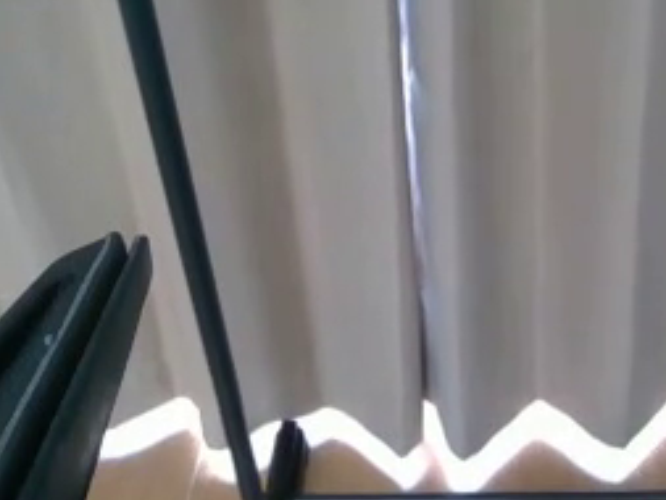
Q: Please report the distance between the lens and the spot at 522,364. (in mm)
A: About 1001mm
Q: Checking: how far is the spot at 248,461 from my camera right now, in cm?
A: About 85.3cm
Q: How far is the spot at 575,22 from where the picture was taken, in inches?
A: About 29.5in
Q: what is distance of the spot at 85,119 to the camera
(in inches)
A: About 34.2in
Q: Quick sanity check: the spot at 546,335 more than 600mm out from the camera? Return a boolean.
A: True
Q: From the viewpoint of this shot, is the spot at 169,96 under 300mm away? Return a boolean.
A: False
